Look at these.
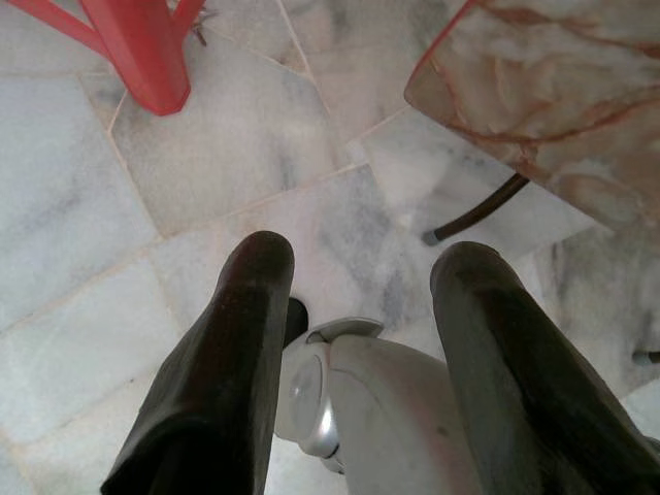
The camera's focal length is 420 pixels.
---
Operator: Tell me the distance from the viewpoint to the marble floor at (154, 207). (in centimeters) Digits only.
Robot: 60.1
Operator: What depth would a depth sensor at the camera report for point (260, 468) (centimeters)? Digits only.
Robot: 6.4
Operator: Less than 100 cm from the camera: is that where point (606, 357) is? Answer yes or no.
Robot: yes
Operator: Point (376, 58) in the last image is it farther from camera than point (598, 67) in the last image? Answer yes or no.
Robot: yes
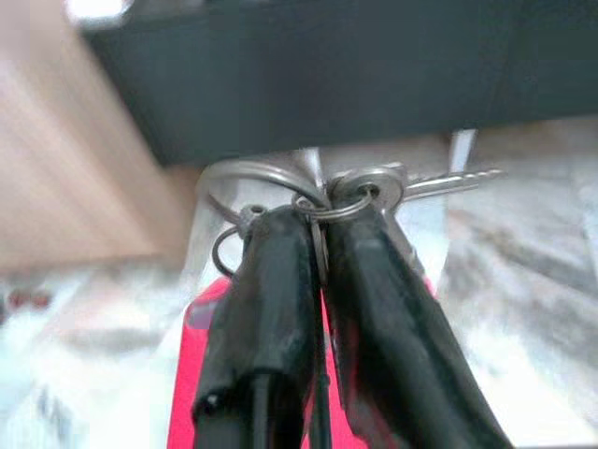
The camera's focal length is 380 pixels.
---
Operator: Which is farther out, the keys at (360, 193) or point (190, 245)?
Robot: point (190, 245)
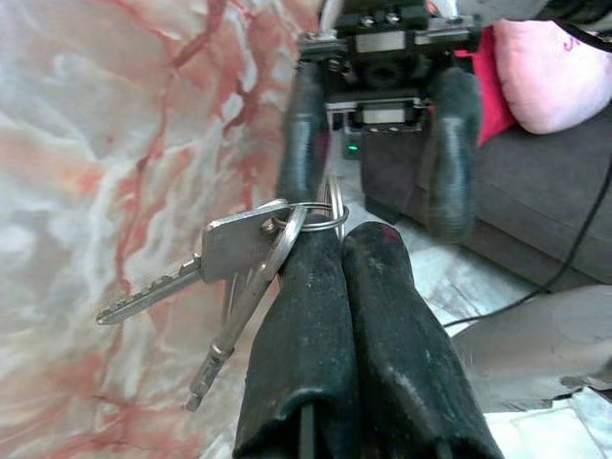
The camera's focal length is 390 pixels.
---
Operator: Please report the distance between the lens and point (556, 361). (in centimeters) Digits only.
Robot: 30.6
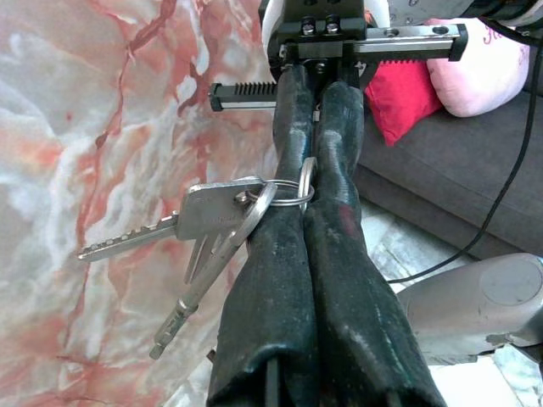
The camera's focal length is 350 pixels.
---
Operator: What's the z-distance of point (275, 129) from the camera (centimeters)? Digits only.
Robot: 12.4
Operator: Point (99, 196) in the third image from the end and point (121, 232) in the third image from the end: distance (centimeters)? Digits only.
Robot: 11.5
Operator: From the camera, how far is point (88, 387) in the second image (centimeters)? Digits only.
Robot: 81.6
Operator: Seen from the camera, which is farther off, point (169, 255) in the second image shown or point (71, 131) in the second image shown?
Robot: point (169, 255) in the second image shown
